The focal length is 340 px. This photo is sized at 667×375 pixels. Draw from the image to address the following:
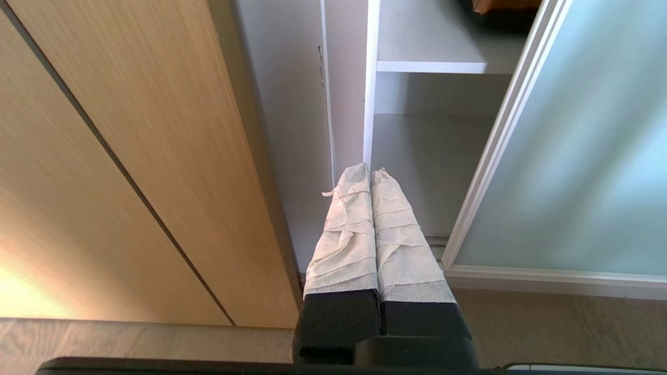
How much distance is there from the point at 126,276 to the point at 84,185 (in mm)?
208

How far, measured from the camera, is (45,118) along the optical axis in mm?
277

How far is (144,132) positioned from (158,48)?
0.08 metres

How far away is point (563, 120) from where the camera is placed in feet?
1.52

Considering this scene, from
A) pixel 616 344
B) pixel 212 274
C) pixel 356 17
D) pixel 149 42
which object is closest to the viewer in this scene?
pixel 149 42

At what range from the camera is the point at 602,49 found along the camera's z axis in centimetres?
38.8

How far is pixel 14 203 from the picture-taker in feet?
1.18

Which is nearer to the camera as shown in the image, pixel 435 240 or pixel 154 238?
pixel 154 238

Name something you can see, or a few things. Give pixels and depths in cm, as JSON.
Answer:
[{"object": "light wood panel", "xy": [131, 157], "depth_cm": 31.0}, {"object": "door", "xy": [583, 157], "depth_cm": 51.7}, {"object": "brown floor", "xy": [547, 328], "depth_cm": 78.7}]

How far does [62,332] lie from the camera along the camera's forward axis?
2.594 feet

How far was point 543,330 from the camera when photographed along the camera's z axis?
78.5 centimetres

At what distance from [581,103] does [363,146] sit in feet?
0.97

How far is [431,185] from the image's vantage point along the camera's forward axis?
923 mm

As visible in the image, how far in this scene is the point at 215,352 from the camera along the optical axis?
74.9 centimetres

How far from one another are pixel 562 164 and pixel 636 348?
56.0 centimetres

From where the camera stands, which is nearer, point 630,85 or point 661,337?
point 630,85

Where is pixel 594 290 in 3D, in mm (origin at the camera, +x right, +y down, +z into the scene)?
(655, 245, 836)

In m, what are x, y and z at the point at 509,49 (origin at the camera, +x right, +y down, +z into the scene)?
(0.278, -0.229, 0.530)
